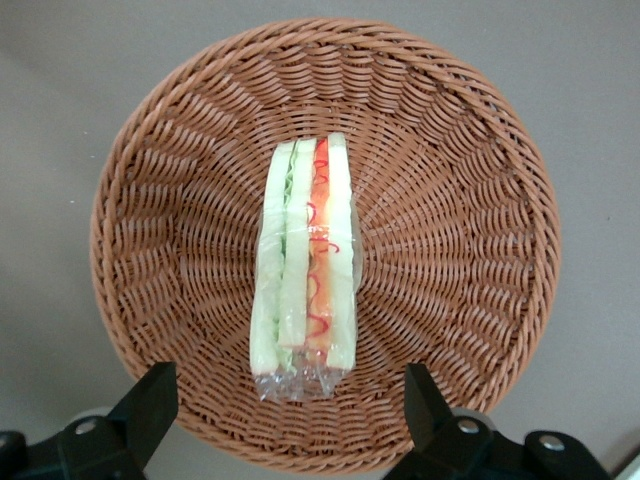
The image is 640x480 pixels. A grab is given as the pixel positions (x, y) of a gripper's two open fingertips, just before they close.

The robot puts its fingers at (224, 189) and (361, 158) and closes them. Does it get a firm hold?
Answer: No

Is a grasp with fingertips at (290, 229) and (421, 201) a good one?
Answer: No

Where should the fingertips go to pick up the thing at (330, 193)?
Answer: [[243, 295], [366, 285]]

